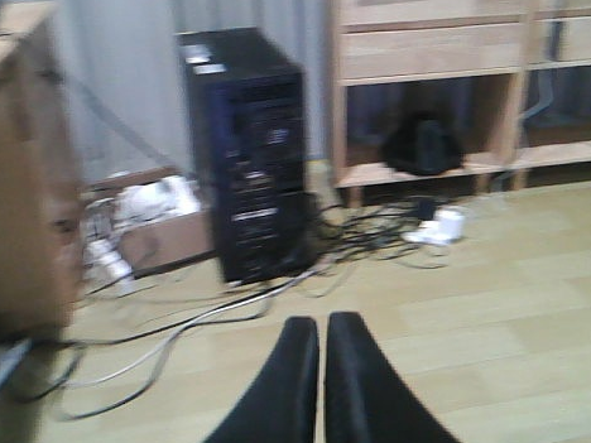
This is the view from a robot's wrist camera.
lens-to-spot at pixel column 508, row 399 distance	1.34 meters.
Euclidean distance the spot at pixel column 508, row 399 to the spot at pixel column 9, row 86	1.24 meters.
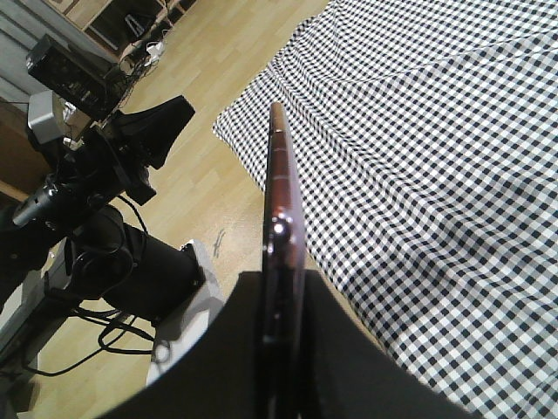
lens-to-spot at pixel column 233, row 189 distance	1.96 meters.
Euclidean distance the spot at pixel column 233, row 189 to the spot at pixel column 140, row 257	1.46 meters.
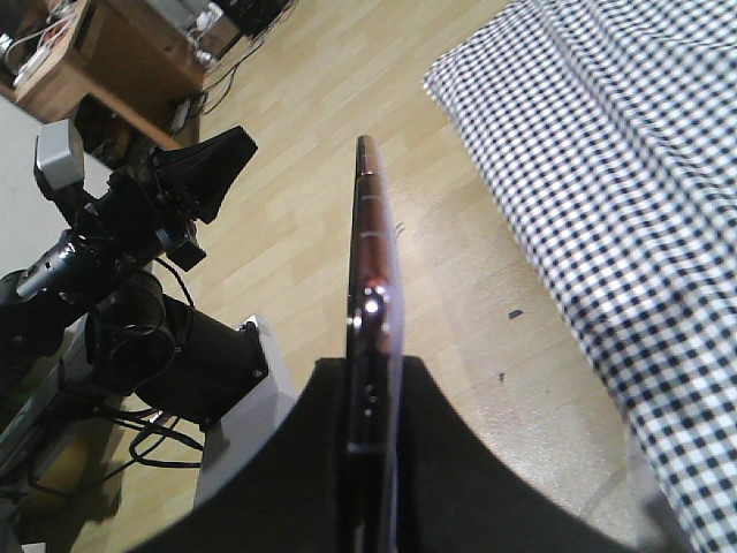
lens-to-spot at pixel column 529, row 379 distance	1.26 meters.
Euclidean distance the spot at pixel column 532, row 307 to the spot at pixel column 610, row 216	0.61 meters.
